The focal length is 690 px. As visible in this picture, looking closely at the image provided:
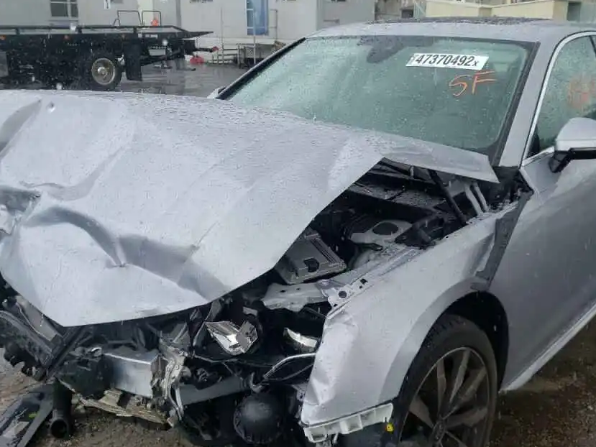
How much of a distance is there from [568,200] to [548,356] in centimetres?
72

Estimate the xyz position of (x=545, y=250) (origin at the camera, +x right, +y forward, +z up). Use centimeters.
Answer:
(103, 285, -11)

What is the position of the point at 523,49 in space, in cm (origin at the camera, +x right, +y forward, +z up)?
(106, 325, 81)

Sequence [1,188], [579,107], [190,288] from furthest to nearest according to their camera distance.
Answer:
[579,107] → [1,188] → [190,288]

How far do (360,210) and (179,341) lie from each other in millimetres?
994

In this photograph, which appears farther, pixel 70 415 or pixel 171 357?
pixel 70 415

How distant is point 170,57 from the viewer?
54.4 feet

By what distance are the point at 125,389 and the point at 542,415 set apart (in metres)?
2.06

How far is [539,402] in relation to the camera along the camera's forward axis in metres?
3.36

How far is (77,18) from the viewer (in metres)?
27.0

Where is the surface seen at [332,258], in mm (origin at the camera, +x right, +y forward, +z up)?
(120, 2401, -122)

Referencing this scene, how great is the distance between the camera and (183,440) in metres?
3.09

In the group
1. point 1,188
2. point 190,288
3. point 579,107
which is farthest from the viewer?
point 579,107

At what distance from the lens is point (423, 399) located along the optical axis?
2.27m

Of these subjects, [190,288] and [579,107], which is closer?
[190,288]

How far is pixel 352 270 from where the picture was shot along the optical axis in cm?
235

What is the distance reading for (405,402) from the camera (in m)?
2.12

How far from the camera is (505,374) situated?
2.78 metres

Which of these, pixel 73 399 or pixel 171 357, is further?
pixel 73 399

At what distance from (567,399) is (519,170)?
1.32 meters

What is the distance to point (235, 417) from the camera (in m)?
2.15

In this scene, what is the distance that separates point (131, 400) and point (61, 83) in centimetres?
1442

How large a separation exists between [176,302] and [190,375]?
0.24 m
